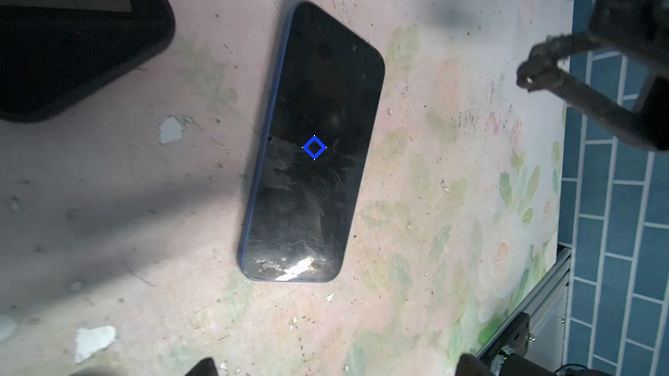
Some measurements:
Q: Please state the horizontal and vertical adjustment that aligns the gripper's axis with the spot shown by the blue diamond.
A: Left 11 millimeters, up 46 millimeters
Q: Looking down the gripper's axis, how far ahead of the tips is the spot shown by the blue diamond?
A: 102 millimeters
